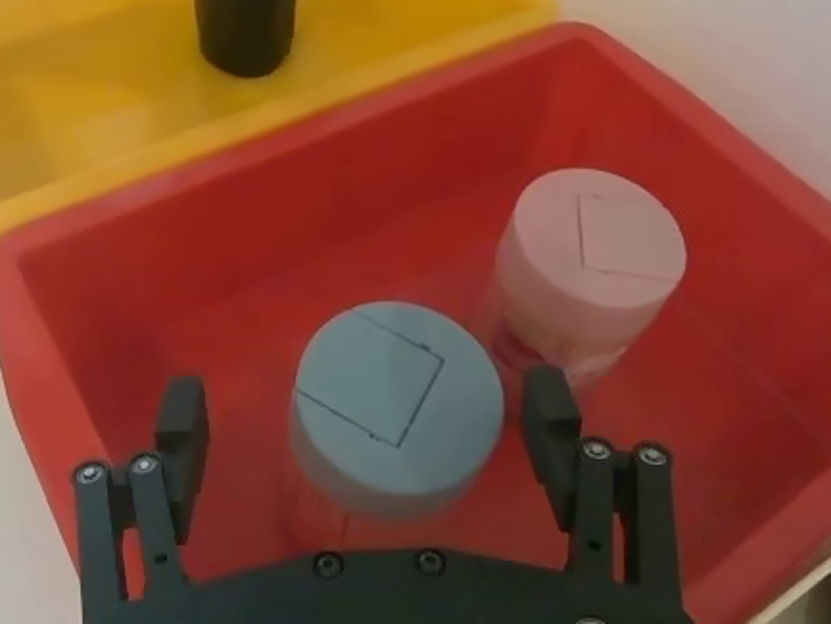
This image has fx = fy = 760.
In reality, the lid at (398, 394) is 5 centimetres wide.
